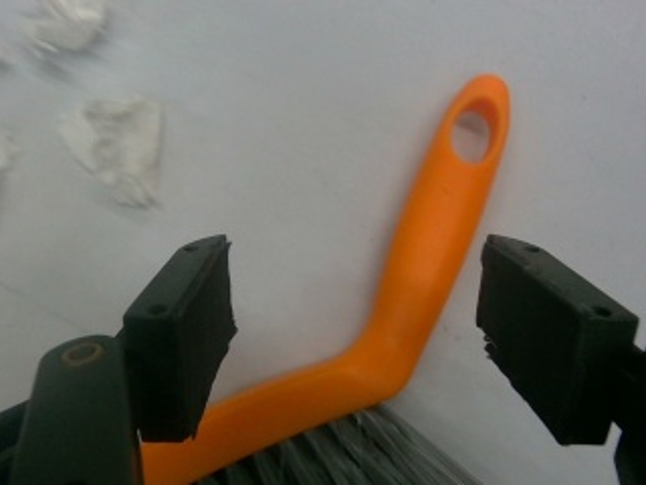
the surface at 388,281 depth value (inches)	6
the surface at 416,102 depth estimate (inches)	6
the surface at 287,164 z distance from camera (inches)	6
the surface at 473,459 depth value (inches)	6
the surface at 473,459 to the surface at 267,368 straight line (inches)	3
